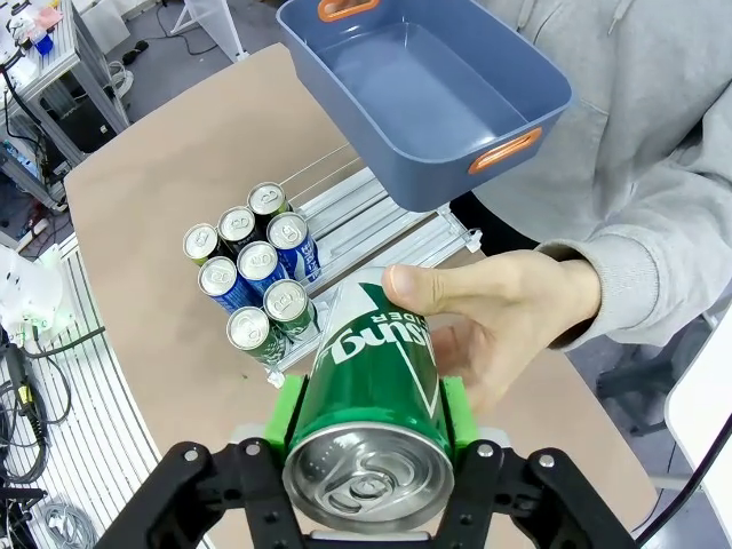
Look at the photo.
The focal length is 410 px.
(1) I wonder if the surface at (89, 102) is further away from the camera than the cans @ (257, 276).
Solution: yes
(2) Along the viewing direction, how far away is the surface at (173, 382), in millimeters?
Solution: roughly 583 millimeters
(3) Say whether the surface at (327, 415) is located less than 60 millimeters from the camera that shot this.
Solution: no
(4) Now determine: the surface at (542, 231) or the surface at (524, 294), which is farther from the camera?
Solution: the surface at (542, 231)
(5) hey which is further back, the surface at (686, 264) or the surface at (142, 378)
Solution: the surface at (142, 378)
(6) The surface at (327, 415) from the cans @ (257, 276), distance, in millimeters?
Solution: roughly 403 millimeters
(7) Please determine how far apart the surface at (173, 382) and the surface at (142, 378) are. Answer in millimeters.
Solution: roughly 60 millimeters
